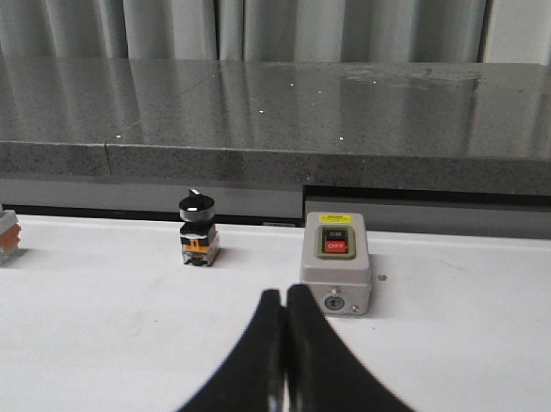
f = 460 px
Operator: What distance is the surface at 292,136 from the camera at? Reply in plain English.
Robot: I'd say 55.0 cm.
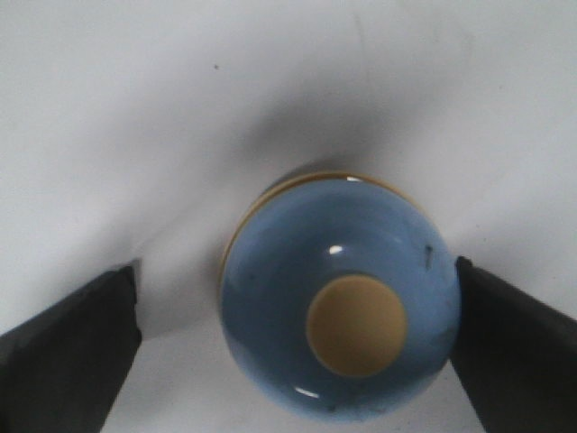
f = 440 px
Operator: What distance is the surface at 475,398 from the camera at? Reply in plain English.
Robot: I'd say 9.8 cm.
